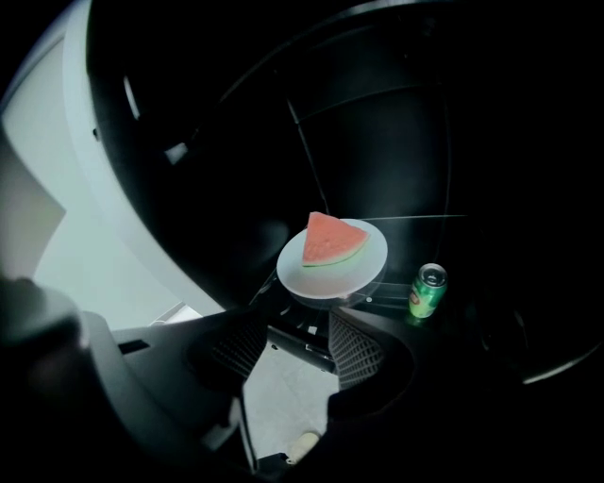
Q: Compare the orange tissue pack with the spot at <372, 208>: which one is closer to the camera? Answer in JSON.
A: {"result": null}
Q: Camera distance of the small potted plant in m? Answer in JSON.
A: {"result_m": null}
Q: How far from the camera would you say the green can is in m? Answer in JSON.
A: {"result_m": 0.186}
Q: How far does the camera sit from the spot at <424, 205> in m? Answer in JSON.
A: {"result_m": 0.245}
